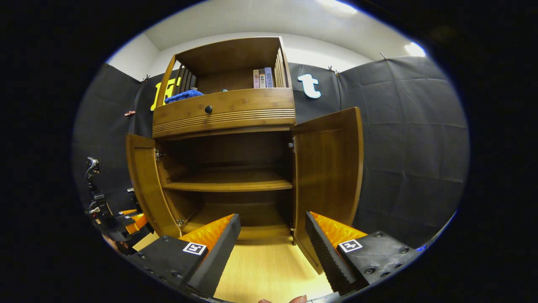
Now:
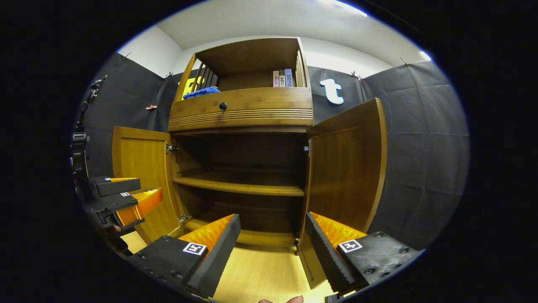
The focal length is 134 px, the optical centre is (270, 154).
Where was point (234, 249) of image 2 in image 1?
[235, 247]
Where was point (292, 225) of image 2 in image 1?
[284, 217]
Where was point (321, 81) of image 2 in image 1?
[298, 77]
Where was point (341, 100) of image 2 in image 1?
[318, 94]
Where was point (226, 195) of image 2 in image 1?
[215, 194]
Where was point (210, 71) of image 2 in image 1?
[189, 72]
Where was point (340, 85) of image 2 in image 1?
[317, 79]
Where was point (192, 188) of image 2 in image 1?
[183, 192]
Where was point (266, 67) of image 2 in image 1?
[245, 66]
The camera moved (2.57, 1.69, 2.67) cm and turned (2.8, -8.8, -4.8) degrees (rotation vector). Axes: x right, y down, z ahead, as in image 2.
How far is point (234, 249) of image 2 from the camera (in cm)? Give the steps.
In image 1: (235, 247)
Lens distortion: too large to triangulate
Depth ≈ 48.2 cm
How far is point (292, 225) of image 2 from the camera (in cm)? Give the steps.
In image 1: (284, 217)
Lens distortion: too large to triangulate
Depth ≈ 60.7 cm
